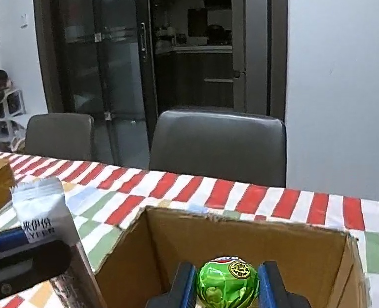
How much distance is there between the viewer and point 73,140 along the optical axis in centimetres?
91.6

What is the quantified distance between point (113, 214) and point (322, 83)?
1.029 metres

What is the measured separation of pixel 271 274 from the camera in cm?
10.1

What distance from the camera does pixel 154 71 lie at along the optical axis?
164.6 cm

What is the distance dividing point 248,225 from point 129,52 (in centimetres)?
158.3

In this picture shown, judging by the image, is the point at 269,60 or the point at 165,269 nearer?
the point at 165,269

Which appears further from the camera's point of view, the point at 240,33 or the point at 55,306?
the point at 240,33

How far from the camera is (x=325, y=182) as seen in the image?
1.370 meters

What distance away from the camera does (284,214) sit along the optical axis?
550 millimetres

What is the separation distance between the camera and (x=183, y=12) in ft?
11.645

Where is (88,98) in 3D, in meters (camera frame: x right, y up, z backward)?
(-0.676, 0.378, -1.940)

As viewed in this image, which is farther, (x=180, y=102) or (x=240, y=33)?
(x=180, y=102)

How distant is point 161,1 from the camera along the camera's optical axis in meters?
3.559

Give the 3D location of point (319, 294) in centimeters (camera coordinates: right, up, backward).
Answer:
(15.2, -16.6, -31.0)

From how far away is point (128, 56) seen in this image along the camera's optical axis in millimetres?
1694

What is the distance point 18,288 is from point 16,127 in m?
2.216

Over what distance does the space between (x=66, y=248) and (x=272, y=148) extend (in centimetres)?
66.4
